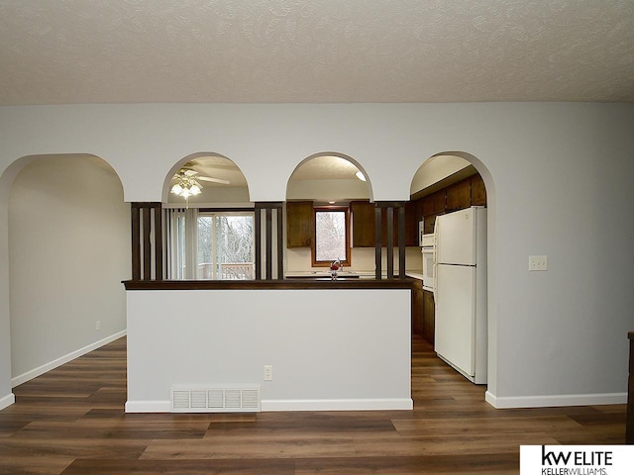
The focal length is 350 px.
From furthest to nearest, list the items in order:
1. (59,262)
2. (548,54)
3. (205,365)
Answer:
(59,262) → (205,365) → (548,54)

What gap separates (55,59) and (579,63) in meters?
3.27

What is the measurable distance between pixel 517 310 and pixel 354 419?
1.59 m

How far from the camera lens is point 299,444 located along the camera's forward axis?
2318 millimetres

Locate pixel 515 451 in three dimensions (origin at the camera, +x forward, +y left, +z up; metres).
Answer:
(2.24, -1.27, -1.38)

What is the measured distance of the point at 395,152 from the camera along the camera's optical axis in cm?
286

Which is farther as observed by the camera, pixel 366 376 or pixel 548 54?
pixel 366 376

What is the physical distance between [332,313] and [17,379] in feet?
10.5

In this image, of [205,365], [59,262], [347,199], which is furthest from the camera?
[347,199]

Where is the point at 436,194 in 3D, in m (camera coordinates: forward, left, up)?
(4.82, -1.65, 0.60)

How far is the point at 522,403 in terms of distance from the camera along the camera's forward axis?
2.85 m

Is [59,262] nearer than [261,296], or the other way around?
[261,296]

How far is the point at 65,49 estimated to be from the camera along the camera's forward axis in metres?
2.03

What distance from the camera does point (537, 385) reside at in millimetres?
2867

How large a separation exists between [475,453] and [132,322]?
2.67 meters

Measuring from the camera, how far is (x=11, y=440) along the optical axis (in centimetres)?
240

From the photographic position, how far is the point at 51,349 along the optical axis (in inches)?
154

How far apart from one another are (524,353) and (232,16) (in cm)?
316

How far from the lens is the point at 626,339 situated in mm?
2898

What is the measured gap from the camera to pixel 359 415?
2.72 metres

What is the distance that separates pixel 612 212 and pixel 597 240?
10.6 inches

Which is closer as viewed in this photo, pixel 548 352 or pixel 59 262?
pixel 548 352

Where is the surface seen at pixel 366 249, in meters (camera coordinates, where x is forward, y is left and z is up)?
(5.99, -0.84, -0.21)
